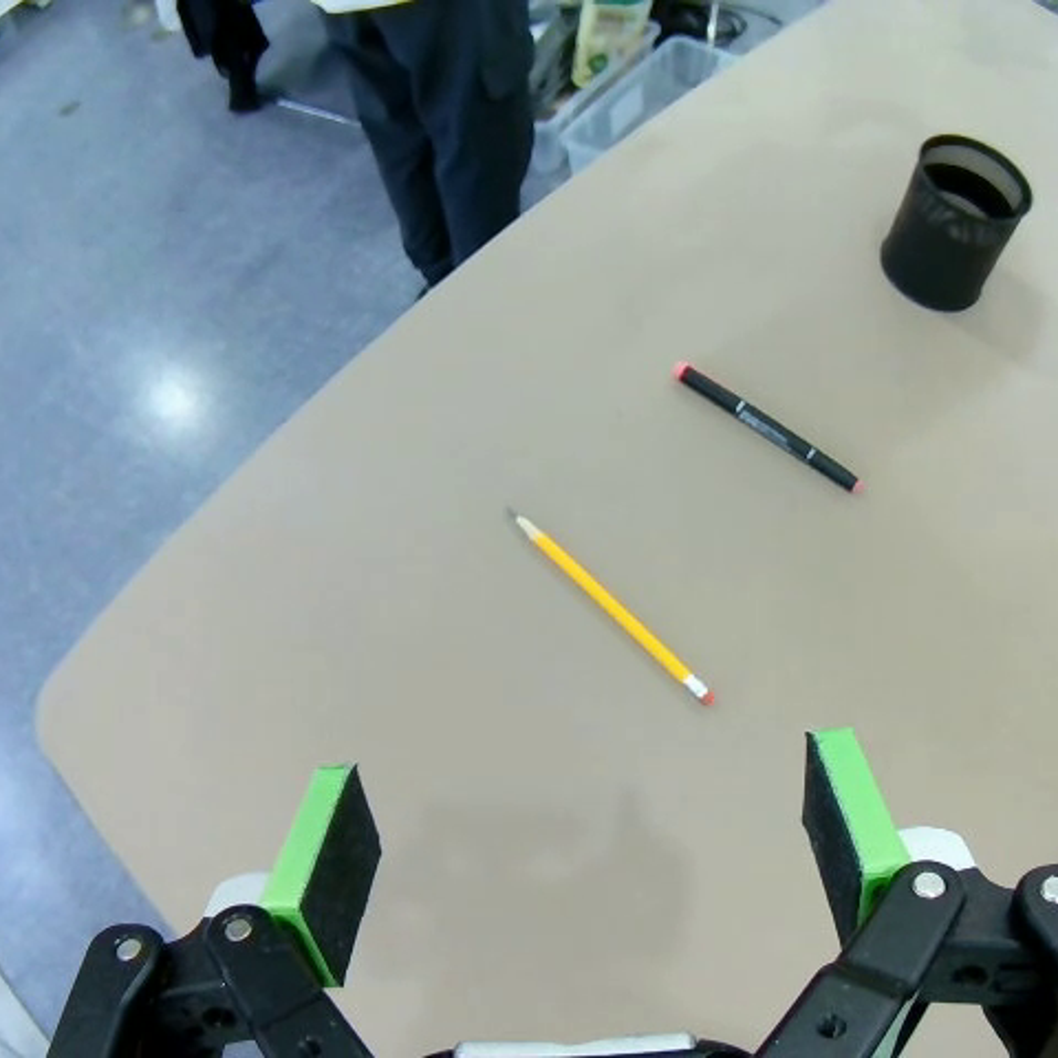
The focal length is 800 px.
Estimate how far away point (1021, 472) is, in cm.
47.0
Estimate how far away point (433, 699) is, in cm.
43.4
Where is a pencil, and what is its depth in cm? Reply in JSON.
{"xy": [532, 530], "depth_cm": 46.2}
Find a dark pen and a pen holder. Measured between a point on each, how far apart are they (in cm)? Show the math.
Dark pen: at (688, 375), depth ~ 49.2 cm
Pen holder: at (986, 192), depth ~ 47.5 cm
Difference across the image ~ 26.0 cm
Depth difference = 49.2 - 47.5 = 1.7 cm
Straight-line distance = sqrt(difference across the image**2 + depth difference**2) = sqrt(26.0**2 + 1.7**2) = 26.1 cm
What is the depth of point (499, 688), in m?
0.435
